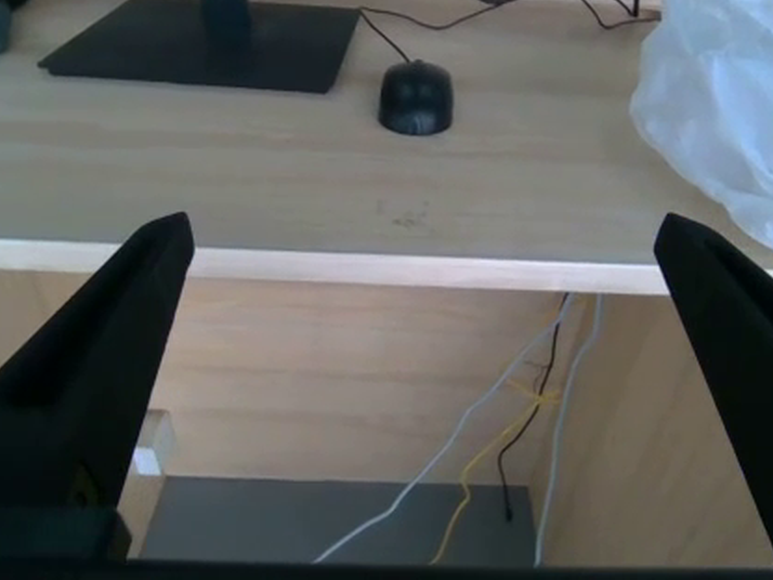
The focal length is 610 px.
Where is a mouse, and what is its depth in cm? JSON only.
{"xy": [415, 114], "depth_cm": 42.1}
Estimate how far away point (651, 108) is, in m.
0.376
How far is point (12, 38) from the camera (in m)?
0.540
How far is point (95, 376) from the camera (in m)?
0.087
